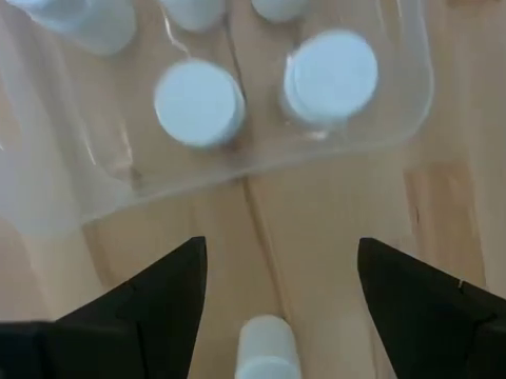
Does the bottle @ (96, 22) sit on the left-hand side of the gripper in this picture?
yes
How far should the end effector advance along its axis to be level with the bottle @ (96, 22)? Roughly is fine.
The bottle @ (96, 22): 0.09 meters.
